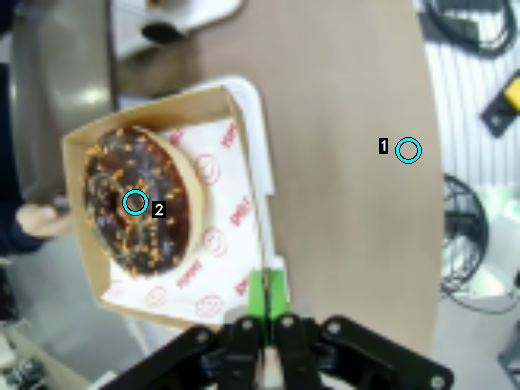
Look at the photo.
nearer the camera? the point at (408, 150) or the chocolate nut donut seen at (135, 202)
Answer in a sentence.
I'd say the chocolate nut donut seen at (135, 202).
